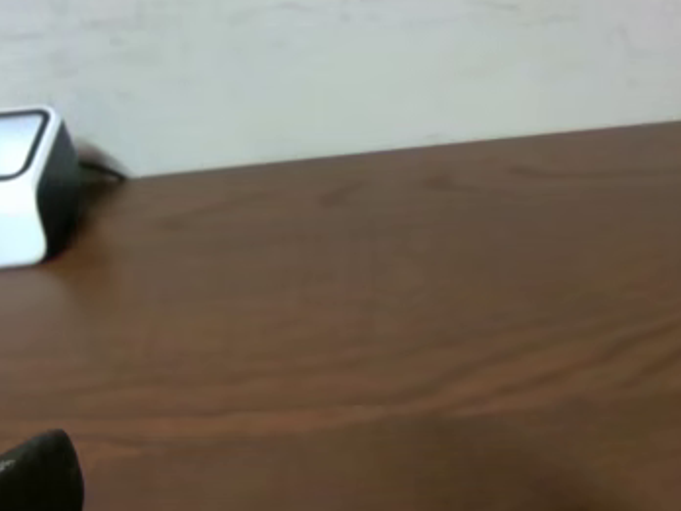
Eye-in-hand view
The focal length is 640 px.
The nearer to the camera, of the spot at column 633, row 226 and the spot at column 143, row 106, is the spot at column 633, row 226.
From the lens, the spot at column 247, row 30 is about 56 centimetres away.
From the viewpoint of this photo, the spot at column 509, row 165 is 56 centimetres away.
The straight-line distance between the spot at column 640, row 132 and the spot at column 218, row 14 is 40 centimetres.
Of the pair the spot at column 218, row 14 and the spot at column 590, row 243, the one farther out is the spot at column 218, row 14.
